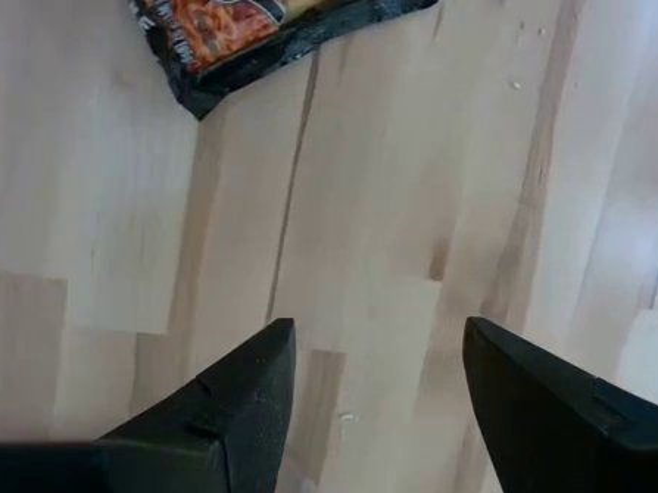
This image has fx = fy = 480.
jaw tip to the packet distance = 13.6 cm.
